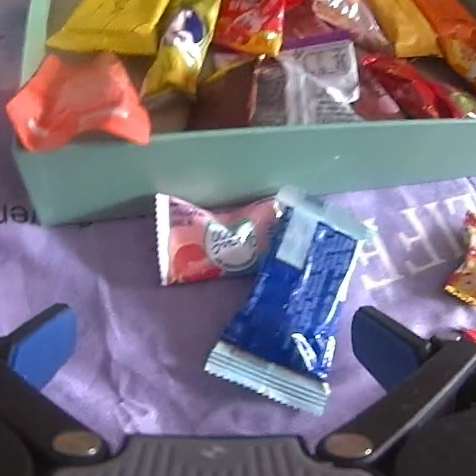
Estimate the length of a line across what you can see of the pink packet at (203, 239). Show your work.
Actual size ≈ 5.1 cm
Edges: (157, 239), (269, 239)
Size in the image = 269 − 157 = 112 px
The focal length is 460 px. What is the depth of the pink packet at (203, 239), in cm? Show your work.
Distance from the camera = focal length × actual size / size in the image = 460 × 5.1 / 112 = 20.9 cm
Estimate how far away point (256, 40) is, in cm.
27.7
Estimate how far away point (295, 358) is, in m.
0.180
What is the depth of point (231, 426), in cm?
17.4
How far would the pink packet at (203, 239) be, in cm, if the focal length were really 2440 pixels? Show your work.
Distance from the camera = focal length × actual size / size in the image = 2440 × 5.1 / 112 = 111.1 cm
